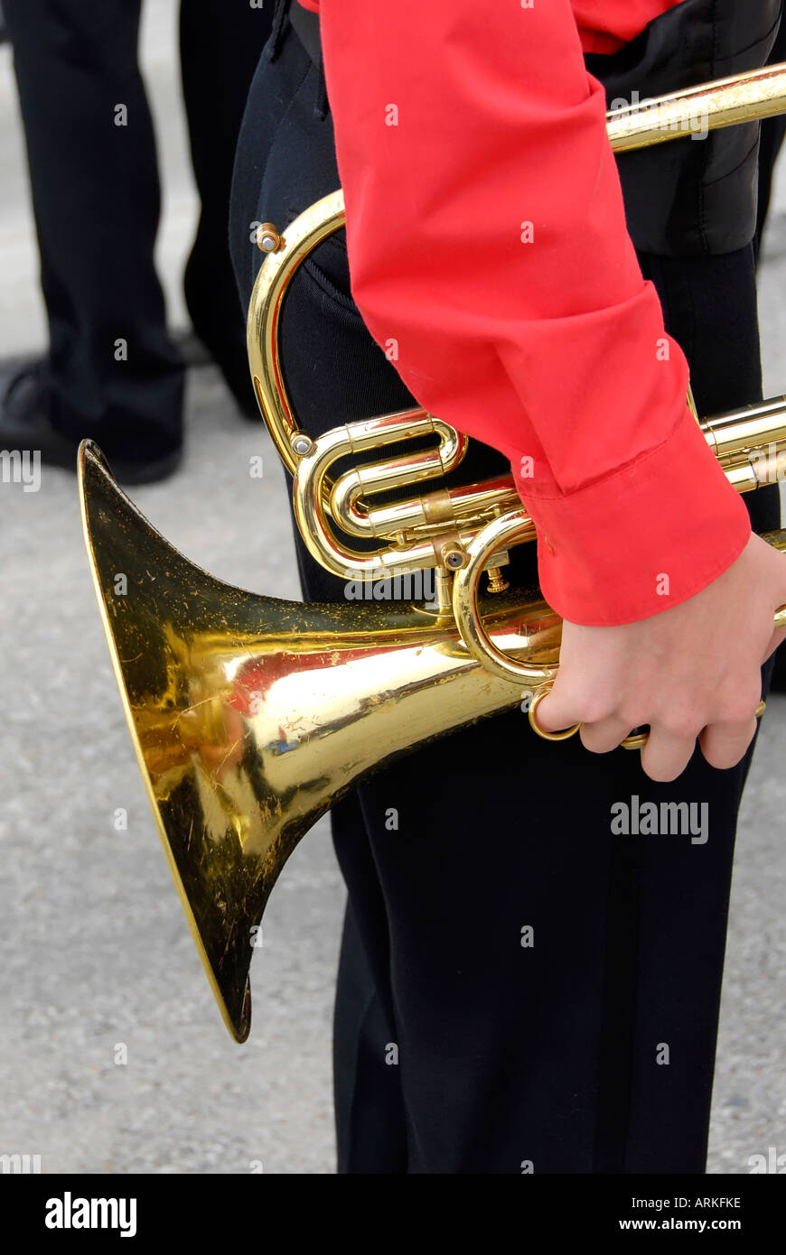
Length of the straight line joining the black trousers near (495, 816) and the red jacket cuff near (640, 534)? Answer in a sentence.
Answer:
The black trousers near (495, 816) and the red jacket cuff near (640, 534) are 21.2 centimetres apart.
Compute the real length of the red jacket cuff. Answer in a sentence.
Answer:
From one end to the other, the red jacket cuff is roughly 8.2 centimetres.
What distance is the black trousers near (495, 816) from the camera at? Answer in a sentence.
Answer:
The black trousers near (495, 816) lies at roughly 90.6 centimetres from the camera.
